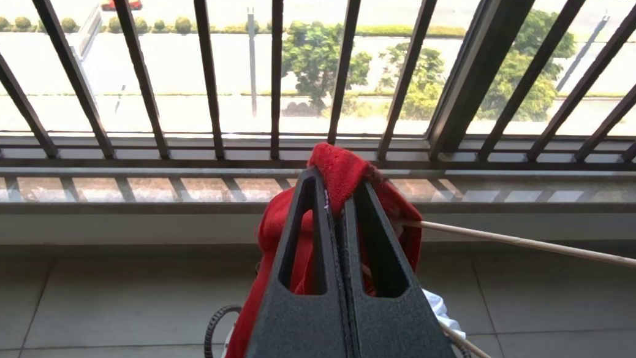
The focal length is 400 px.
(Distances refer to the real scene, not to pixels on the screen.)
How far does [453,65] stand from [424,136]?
211 mm

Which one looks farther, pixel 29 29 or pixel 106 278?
pixel 106 278

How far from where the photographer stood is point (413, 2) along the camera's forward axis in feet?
2.477

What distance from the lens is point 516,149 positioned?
1081 millimetres

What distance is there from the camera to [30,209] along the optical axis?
0.894 meters

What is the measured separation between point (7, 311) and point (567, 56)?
58.93 inches

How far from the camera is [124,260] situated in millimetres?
1110

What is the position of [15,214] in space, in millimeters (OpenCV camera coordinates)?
(-725, 84, 903)

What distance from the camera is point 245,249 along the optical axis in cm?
113.1

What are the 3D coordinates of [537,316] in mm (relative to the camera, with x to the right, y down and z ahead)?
(623, 393, 1147)

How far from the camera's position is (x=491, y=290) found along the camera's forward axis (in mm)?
1189

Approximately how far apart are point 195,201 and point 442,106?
636 millimetres

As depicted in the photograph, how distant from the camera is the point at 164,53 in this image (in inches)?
30.55

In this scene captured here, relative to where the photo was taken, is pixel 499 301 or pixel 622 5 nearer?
pixel 622 5

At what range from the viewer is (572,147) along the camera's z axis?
1111 millimetres

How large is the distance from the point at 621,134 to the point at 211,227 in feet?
3.708

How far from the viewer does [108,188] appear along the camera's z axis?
0.929m

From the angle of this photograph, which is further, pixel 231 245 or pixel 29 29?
pixel 231 245

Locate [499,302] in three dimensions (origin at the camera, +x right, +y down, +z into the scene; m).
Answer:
(0.524, 0.359, 1.166)

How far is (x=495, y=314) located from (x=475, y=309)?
0.180 ft

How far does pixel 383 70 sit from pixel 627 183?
2.597ft
